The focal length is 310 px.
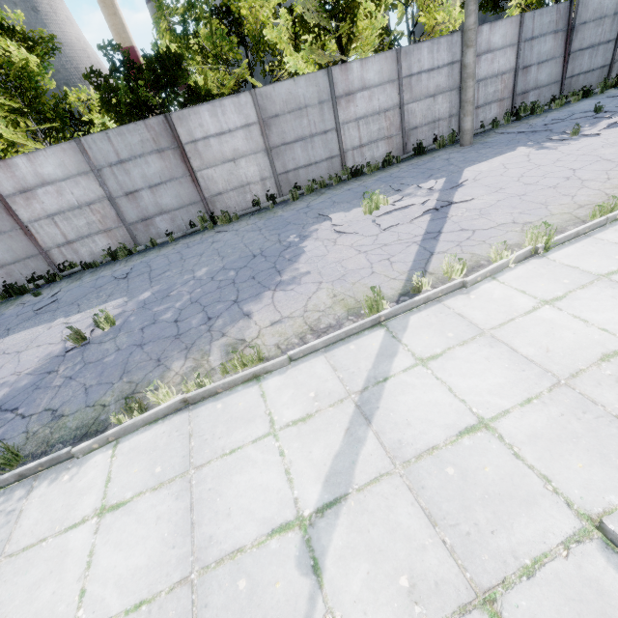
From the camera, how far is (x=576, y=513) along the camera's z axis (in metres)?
2.36

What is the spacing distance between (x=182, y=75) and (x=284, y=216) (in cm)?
944

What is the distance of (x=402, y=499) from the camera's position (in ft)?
8.91

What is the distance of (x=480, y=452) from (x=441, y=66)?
1493 cm

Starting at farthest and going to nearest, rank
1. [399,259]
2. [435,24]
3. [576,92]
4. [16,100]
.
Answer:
[435,24] > [576,92] > [16,100] > [399,259]

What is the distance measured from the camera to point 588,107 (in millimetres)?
12617

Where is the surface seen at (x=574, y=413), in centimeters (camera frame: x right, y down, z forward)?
(254, 100, 296)

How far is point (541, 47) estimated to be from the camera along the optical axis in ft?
44.4

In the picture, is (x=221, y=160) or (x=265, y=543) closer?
(x=265, y=543)

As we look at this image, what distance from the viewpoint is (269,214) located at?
36.5 ft

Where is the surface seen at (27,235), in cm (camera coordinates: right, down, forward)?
(-949, -249, 1042)

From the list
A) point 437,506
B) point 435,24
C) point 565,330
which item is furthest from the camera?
point 435,24

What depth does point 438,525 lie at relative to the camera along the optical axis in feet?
8.21

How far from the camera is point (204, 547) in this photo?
278cm

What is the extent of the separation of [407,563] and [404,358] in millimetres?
2177

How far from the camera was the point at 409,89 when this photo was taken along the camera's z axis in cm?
1230

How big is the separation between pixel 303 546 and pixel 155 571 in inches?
53.0

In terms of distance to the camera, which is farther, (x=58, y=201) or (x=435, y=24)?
(x=435, y=24)

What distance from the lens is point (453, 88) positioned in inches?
507

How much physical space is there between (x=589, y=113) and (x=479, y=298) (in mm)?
12951

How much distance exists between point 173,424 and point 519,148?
12932 mm

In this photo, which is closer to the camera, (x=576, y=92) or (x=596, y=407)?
(x=596, y=407)

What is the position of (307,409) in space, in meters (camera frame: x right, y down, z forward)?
(-0.02, 1.22, 3.75)
